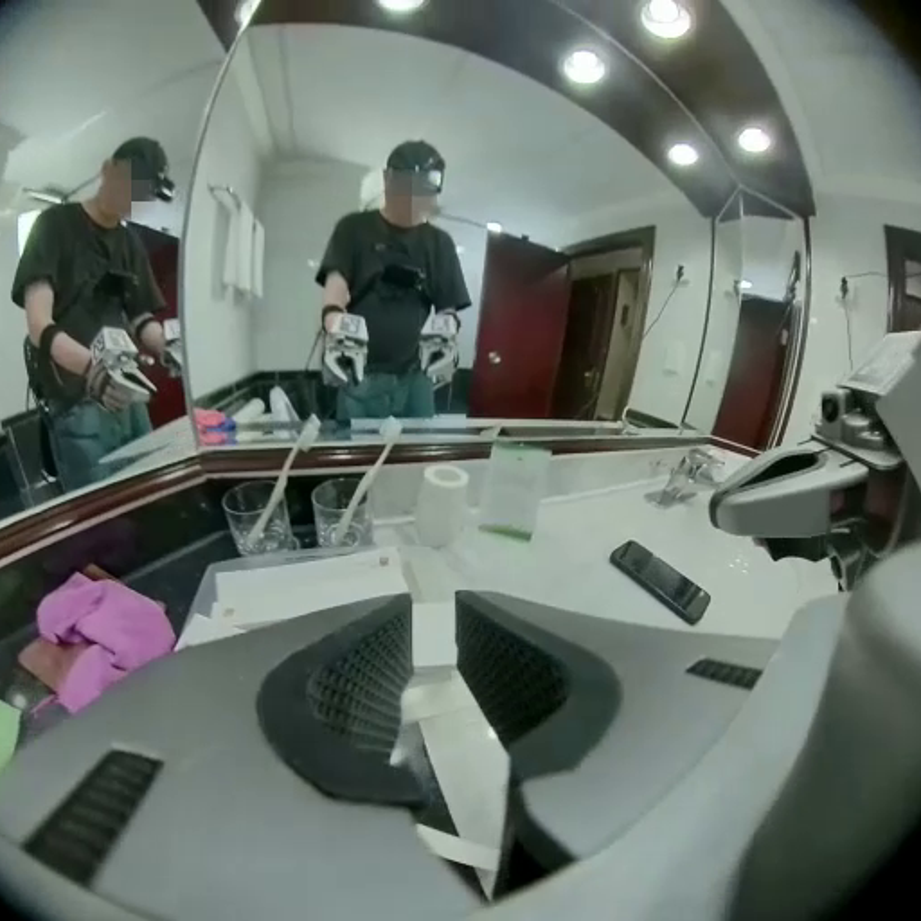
In the real world, how wide is the toilet roll?
A: 77 millimeters
B: 142 millimeters
A
What is the longest measurement of the toilet roll?
A: 224 millimeters
B: 124 millimeters
B
Report the depth value at the toilet roll.
A: 228 millimeters
B: 591 millimeters
C: 367 millimeters
C
